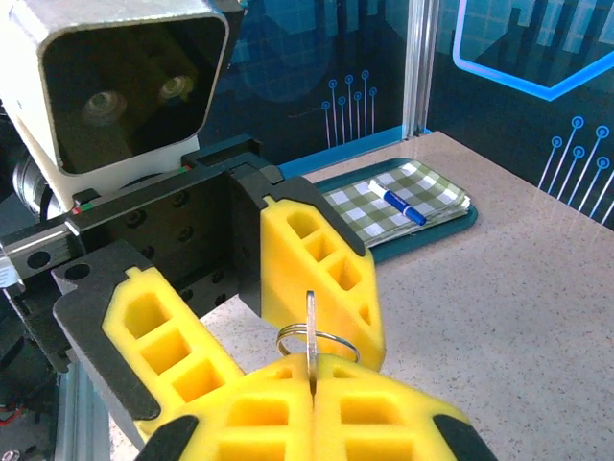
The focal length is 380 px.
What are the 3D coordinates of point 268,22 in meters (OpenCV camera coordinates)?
(-0.067, -0.354, 0.623)

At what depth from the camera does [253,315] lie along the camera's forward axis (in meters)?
0.492

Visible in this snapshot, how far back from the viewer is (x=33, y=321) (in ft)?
0.371

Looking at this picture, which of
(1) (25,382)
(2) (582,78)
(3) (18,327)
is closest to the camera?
(3) (18,327)

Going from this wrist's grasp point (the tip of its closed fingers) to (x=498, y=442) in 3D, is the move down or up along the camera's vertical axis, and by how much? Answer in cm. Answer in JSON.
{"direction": "down", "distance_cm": 16.1}

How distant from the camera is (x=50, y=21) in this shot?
6.9 centimetres

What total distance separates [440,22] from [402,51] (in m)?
0.086

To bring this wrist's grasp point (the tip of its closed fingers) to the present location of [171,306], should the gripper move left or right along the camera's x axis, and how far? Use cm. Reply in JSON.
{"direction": "left", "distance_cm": 3.8}

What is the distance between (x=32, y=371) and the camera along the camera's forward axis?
408 millimetres

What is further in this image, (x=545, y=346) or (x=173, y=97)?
(x=545, y=346)

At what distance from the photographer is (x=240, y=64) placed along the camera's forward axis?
642 mm

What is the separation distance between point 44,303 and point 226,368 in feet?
0.223

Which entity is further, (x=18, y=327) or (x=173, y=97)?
(x=18, y=327)

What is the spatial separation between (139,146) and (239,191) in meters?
0.038

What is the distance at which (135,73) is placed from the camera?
86mm

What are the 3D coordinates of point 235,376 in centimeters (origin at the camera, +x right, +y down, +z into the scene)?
(-1.8, 3.5, 9.1)

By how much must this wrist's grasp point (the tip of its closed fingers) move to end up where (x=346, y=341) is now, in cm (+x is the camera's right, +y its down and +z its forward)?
(1.1, -0.1, 2.4)

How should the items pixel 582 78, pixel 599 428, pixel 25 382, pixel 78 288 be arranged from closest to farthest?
pixel 78 288
pixel 599 428
pixel 25 382
pixel 582 78

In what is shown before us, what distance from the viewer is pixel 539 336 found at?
1.401 feet

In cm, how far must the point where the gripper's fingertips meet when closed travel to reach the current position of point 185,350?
3.5

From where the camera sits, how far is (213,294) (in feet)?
0.529

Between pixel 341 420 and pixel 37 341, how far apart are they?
0.104 meters

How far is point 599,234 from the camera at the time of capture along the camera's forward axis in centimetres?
53.4

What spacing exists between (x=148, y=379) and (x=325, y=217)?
0.252ft

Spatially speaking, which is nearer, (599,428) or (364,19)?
(599,428)

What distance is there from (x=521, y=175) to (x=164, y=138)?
0.690 m

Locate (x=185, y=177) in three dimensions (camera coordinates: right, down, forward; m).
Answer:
(-0.044, -0.020, 0.134)
